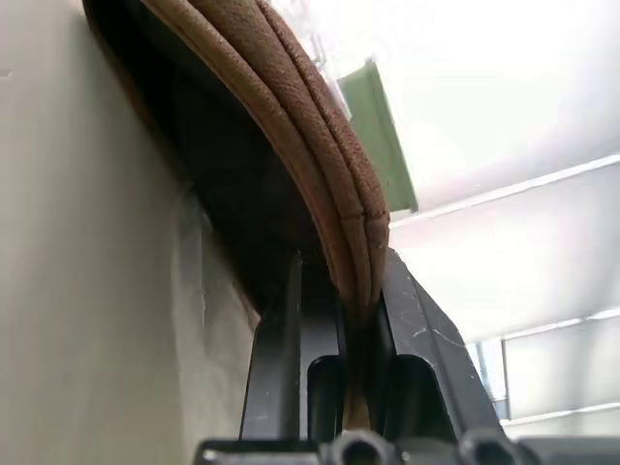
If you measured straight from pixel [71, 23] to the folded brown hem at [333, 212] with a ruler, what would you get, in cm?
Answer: 11.8 centimetres
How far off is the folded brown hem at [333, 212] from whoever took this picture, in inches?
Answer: 2.5 inches
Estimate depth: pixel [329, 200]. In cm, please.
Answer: 6.3 centimetres
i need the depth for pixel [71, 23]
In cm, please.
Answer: 12.0 centimetres
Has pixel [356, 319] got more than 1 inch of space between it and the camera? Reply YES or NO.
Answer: YES
